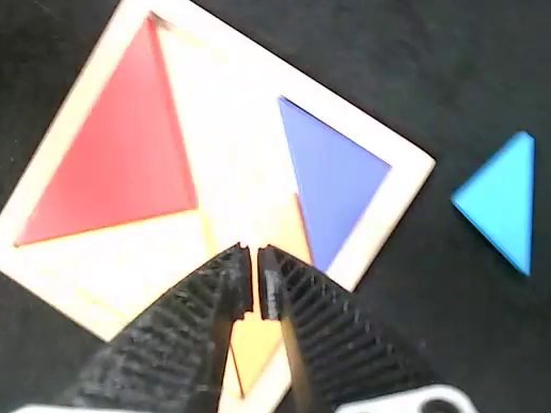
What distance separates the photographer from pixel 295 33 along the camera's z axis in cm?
17.8

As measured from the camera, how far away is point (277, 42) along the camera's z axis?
179mm

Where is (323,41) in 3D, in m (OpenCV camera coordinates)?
(0.018, -0.061, 0.177)

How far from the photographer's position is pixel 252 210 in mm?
179

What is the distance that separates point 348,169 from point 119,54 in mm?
95

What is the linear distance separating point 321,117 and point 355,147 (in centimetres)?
1.6

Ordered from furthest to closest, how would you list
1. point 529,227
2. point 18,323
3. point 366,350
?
point 18,323 → point 529,227 → point 366,350

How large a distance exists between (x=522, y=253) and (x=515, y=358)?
0.136 feet

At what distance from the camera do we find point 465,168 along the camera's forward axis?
0.176 metres

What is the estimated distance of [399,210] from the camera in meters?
0.174

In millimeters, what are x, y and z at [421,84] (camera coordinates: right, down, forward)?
(53, -45, 175)

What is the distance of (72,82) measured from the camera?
0.608 feet

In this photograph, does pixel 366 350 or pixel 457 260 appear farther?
pixel 457 260

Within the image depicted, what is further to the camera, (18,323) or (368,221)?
(18,323)

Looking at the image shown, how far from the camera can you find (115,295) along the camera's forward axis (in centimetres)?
18.8

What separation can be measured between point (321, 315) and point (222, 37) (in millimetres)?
116

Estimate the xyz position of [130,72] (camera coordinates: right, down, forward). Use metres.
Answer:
(-0.054, -0.050, 0.182)

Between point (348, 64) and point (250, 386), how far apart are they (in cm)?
12.6

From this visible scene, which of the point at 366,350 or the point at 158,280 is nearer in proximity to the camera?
the point at 366,350

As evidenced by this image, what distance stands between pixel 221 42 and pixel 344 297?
0.362 feet

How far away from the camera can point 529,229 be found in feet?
0.557

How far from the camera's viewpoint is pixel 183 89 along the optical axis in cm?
18.0

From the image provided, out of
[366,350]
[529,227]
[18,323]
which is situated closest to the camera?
[366,350]
